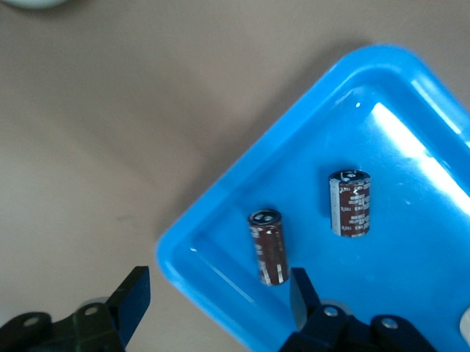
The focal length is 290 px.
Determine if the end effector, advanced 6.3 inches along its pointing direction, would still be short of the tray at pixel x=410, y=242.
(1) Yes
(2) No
(2) No
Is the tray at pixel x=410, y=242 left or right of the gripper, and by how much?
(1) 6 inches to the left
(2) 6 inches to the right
(2) 6 inches to the right
